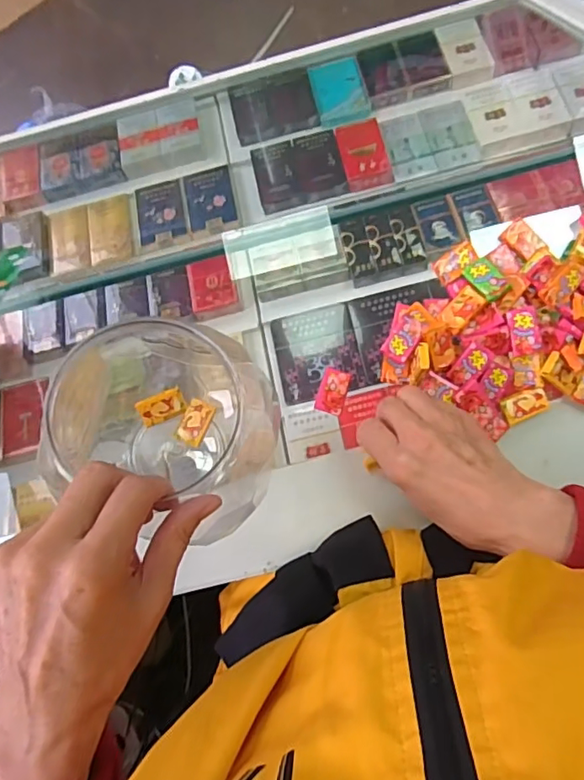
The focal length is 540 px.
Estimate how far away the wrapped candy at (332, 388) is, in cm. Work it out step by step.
Endpoints: (340, 369), (326, 413)
Physical span ≈ 3.7 cm
Apparent span = √((340 − 326)² + (413 − 369)²) = 46 px
Depth = focal length × physical span / apparent span = 540 × 3.7 / 46 = 43.4 cm
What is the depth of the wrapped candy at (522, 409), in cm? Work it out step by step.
Endpoints: (503, 414), (546, 394)
Physical span ≈ 3.8 cm
Apparent span = √((546 − 503)² + (414 − 394)²) = 47 px
Depth = focal length × physical span / apparent span = 540 × 3.8 / 47 = 43.7 cm
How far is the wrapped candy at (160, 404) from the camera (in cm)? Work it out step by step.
Endpoints: (139, 417), (183, 397)
Physical span ≈ 3.9 cm
Apparent span = √((183 − 139)² + (417 − 397)²) = 48 px
Depth = focal length × physical span / apparent span = 540 × 3.9 / 48 = 43.9 cm
